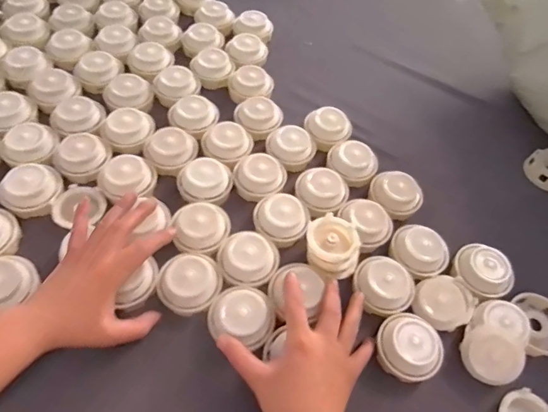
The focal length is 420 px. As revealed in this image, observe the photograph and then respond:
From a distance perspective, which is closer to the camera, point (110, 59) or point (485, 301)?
point (485, 301)

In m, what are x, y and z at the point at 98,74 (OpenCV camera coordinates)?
(-0.241, -0.180, 0.575)

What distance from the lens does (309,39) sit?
0.70 meters

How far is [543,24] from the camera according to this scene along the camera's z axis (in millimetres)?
546

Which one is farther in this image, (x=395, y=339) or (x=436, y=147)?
(x=436, y=147)

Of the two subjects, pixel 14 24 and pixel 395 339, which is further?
pixel 14 24

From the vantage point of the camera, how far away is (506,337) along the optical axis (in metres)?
0.41

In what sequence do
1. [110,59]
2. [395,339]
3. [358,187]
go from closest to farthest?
[395,339] → [358,187] → [110,59]

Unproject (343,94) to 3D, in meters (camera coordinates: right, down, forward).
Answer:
(0.109, -0.176, 0.663)

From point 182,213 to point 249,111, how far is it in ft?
0.58

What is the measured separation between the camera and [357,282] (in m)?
0.45

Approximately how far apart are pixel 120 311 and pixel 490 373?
1.173 feet

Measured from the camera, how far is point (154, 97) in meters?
0.58

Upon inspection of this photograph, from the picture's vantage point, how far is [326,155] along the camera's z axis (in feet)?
1.80

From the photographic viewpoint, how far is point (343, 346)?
37.8 centimetres

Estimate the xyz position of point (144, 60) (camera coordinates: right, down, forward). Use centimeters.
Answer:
(-18.6, -20.9, 60.5)

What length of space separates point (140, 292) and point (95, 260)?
5.7cm

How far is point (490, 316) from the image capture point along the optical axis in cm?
42.7

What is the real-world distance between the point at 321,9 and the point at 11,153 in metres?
0.56

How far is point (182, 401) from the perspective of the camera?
0.40 metres

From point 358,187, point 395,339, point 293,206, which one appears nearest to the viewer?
point 395,339

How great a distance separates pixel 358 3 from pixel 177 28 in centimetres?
36.2

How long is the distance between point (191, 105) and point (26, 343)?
336 millimetres
